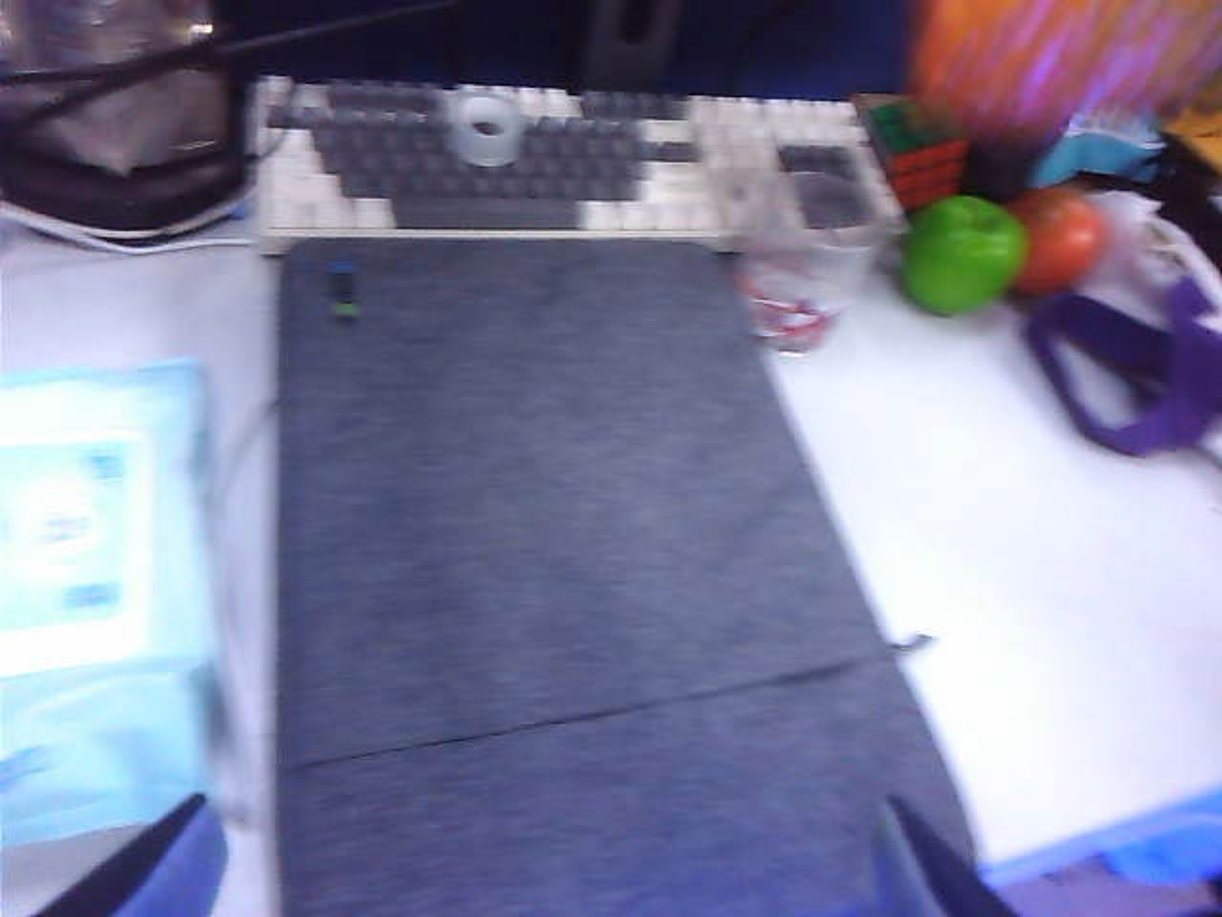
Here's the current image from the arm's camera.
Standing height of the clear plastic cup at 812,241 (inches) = 3.3
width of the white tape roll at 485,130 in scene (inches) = 1.9
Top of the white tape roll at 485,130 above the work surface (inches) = 2.7
